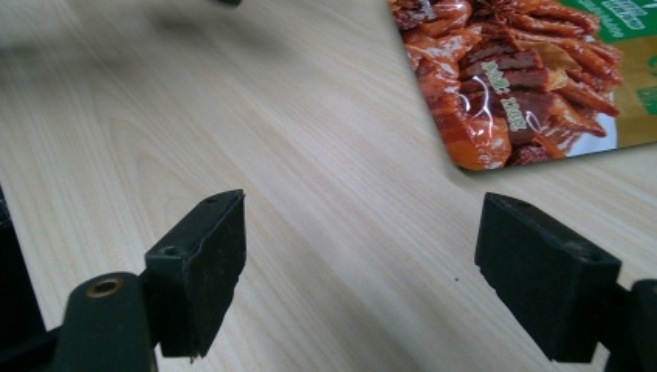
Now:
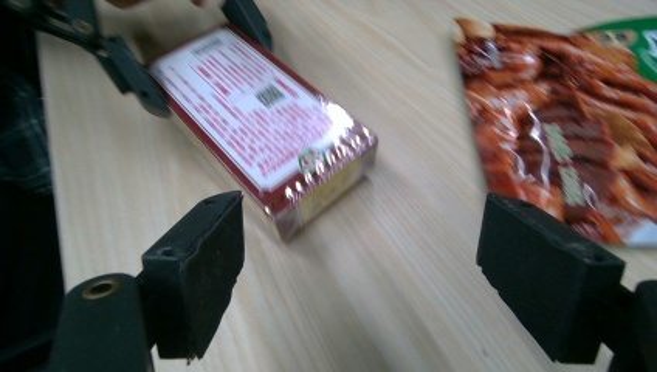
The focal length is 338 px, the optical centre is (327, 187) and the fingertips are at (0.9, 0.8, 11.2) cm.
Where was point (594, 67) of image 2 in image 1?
[520, 3]
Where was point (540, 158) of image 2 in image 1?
[482, 95]
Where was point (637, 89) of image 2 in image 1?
[560, 16]
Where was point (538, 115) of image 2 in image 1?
[475, 55]
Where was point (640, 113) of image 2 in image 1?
[566, 38]
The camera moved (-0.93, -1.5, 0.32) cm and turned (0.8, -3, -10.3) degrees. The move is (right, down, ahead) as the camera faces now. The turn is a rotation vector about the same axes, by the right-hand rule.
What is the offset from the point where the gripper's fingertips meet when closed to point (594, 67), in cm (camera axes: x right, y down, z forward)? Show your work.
In image 1: (520, 3)
Lens distortion: small
Corrected for the turn = (520, 3) rotated by (-0.8, 3, 10.3) degrees = (573, 43)
Shift in y = 43 - 67 = -24 px
Pixels from centre = 43 - 187 = -144 px
Depth = (focal length · move down - pixels from centre · move ahead) / shift = (338 · (-1.5) - (-144) · 0.32) / (-24) = (-507 - (-46.08)) / (-24) = -460.92 / (-24) = 19.2 cm
Right of the camera ≈ 15.4 cm
Down from the camera ≈ -6.9 cm
From the fingertips = (right, down, depth) - fingertips = (15.4, -6.9, 19.2) - (0.9, 0.8, 11.2) = (14.5, -7.7, 8.0) cm
Between the fingers? no
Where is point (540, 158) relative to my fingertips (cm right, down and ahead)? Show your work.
In image 1: (482, 95)
Lens distortion: small
Corrected for the turn = (482, 95) rotated by (-0.8, 3, 10.3) degrees = (517, 129)
Shift in y = 129 - 158 = -29 px
Pixels from centre = 129 - 187 = -58 px
Depth = (focal length · move down - pixels from centre · move ahead) / shift = (338 · (-1.5) - (-58) · 0.32) / (-29) = (-507 - (-18.56)) / (-29) = -488.44 / (-29) = 16.8 cm
Right of the camera = (x - centre x) · depth / focal length = (540 - 327) · 16.8 / 338 = 10.6 cm
Down from the camera = (y - centre y) · depth / focal length = (158 - 187) · 16.8 / 338 = -1.4 cm
From the fingertips = (right, down, depth) - fingertips = (10.6, -1.4, 16.8) - (0.9, 0.8, 11.2) = (9.7, -2.2, 5.6) cm
Between the fingers? no
